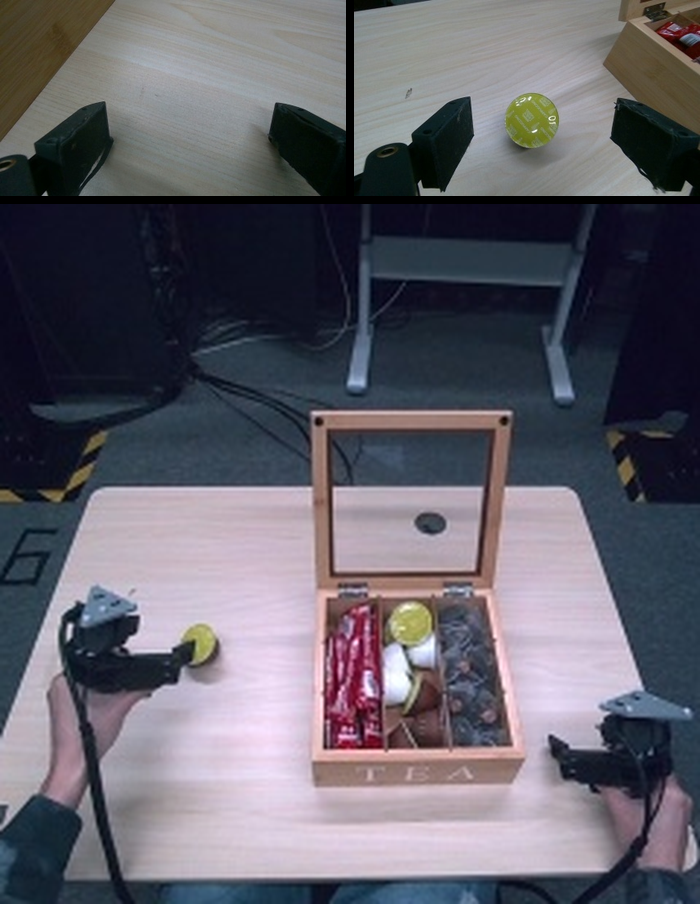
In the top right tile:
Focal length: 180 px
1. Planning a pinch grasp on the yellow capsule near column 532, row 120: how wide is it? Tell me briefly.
Something like 52mm.
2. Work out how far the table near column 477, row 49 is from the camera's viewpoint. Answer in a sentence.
That's 275mm.
